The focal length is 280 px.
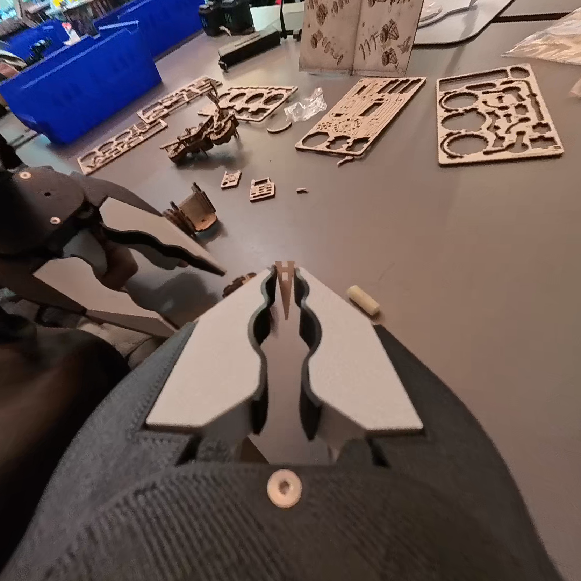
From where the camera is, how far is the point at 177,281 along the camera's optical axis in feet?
0.893

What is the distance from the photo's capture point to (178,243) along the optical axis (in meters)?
0.214

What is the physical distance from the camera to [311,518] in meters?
0.046

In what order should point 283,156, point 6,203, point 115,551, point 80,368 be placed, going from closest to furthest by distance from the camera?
1. point 115,551
2. point 6,203
3. point 80,368
4. point 283,156

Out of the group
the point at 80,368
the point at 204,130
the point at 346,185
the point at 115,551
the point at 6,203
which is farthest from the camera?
the point at 204,130

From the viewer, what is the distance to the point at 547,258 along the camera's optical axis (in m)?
0.190

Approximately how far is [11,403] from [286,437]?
19.9 cm

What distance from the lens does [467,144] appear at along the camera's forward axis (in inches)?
10.71

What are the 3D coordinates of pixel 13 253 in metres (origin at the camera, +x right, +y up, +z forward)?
(-0.174, 0.023, 0.174)

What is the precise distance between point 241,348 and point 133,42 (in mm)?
795

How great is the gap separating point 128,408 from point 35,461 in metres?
0.201

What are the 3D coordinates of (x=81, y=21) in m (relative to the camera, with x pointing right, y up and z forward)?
(-0.684, 0.879, 0.922)

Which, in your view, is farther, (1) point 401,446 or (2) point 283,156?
(2) point 283,156

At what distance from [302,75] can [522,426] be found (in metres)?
0.541

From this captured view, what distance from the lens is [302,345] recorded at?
0.658ft

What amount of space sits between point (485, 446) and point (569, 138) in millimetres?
311

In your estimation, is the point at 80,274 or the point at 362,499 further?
the point at 80,274

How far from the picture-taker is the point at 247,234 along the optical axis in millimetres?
285

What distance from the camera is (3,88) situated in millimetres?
606

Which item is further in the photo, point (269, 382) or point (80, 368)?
point (80, 368)

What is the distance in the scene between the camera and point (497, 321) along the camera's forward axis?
176 mm

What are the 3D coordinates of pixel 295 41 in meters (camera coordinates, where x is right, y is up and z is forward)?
(0.009, 0.500, 0.571)

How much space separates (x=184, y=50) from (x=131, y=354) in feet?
2.959
